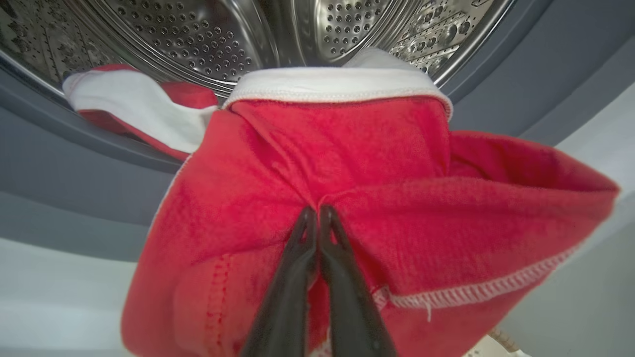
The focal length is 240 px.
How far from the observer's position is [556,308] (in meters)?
0.403

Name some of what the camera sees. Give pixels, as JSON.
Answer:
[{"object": "clothes", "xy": [347, 158]}]
